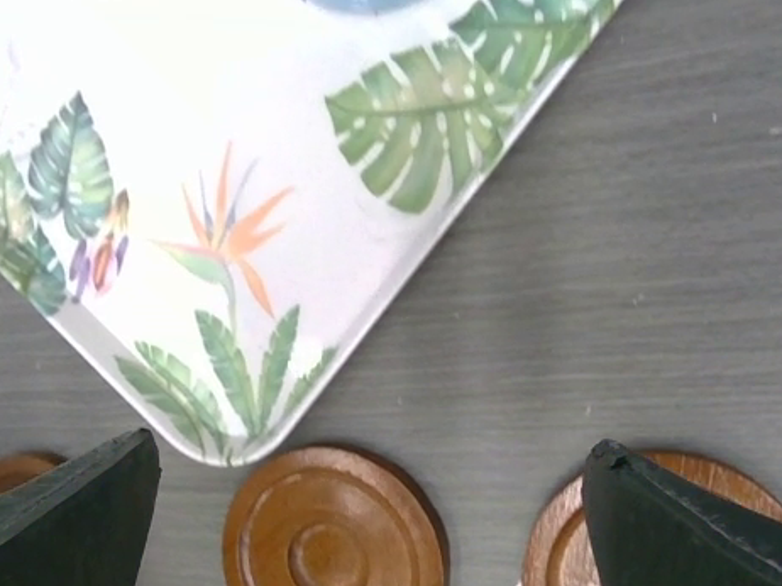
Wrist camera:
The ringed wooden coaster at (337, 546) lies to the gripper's left.
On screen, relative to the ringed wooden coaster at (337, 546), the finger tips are higher.
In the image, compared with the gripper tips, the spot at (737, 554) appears lower.
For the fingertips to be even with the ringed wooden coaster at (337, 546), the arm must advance 6.9 centimetres.
